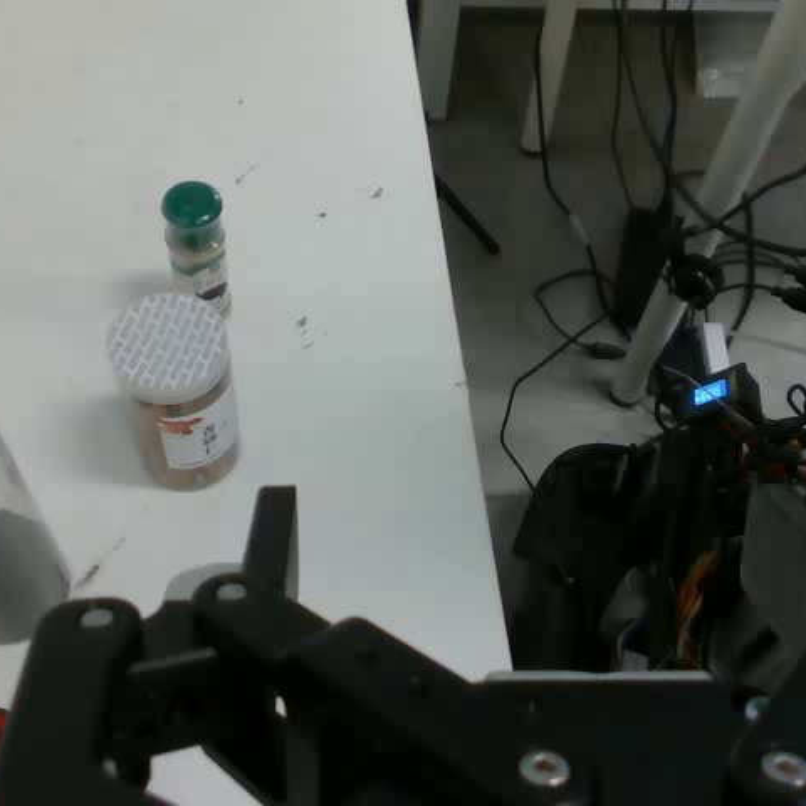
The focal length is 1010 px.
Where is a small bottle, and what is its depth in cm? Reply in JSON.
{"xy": [192, 209], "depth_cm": 60.9}
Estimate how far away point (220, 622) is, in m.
0.132
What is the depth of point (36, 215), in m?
0.732
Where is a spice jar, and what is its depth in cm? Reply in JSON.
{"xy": [170, 356], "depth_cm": 53.3}
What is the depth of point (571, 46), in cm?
174.0
